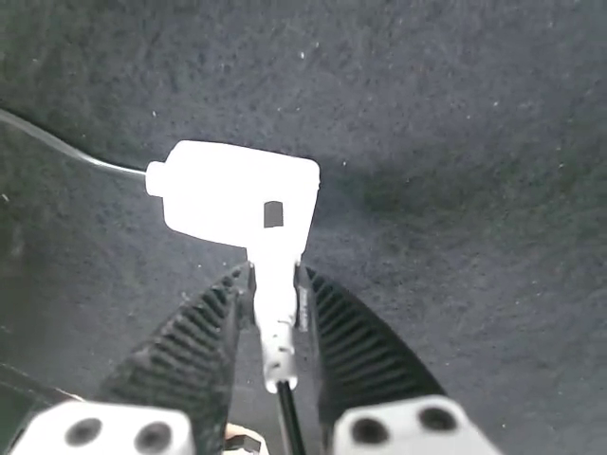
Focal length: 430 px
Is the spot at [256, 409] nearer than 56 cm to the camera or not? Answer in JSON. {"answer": true}
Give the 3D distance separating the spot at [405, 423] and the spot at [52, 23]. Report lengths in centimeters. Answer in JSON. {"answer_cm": 14.2}
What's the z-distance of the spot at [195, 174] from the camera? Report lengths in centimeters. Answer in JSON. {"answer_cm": 13.9}
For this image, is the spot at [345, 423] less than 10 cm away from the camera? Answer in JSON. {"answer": true}
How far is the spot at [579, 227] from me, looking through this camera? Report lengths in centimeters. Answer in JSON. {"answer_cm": 15.1}
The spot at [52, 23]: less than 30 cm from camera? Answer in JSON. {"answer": true}
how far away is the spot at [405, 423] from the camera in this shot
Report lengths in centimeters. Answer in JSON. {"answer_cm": 7.5}
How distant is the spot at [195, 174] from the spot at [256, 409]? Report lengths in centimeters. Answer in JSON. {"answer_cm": 15.7}
